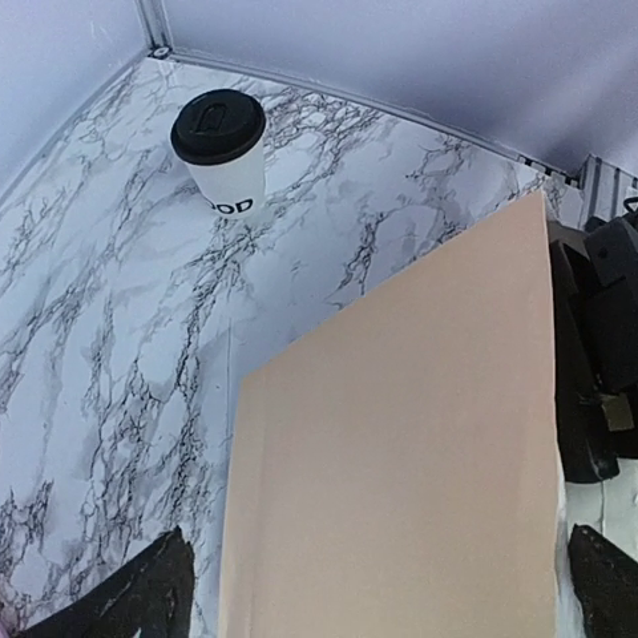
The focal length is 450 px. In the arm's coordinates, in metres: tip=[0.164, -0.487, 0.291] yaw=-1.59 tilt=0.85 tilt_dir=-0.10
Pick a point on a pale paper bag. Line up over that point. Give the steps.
Pale paper bag: pixel (394, 488)
Where the gripper would land: (364, 545)
Error right in the image ≈ 0.009 m
Error up in the image ≈ 0.020 m
Image right, in the arm's axes = (cos(yaw), sin(yaw)) = (cos(-1.59), sin(-1.59)) = (-0.019, -1.000)
Image up, in the arm's axes = (-sin(yaw), cos(yaw)) = (1.000, -0.019)
Move = error right × image right + error up × image up = 0.009 × (-0.019, -1.000) + 0.020 × (1.000, -0.019) = (0.020, -0.009) m
Goal = tip + move = (0.164, -0.487) + (0.020, -0.009) = (0.184, -0.496) m
Length of the move = √(0.020² + (-0.009)²) = 0.022 m
Lined up already (within 0.02 m)? 0.022 ≥ 0.02, so no
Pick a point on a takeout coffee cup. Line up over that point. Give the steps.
Takeout coffee cup: pixel (219, 129)
Where the gripper would land: (364, 545)
Error right in the image ≈ -0.121 m
Error up in the image ≈ 0.310 m
Image right, in the arm's axes = (cos(yaw), sin(yaw)) = (cos(-1.59), sin(-1.59)) = (-0.019, -1.000)
Image up, in the arm's axes = (-sin(yaw), cos(yaw)) = (1.000, -0.019)
Move = error right × image right + error up × image up = -0.121 × (-0.019, -1.000) + 0.310 × (1.000, -0.019) = (0.312, 0.115) m
Goal = tip + move = (0.164, -0.487) + (0.312, 0.115) = (0.476, -0.372) m
Length of the move = √(0.312² + 0.115²) = 0.333 m
Lined up already (within 0.02 m)? 0.333 ≥ 0.02, so no
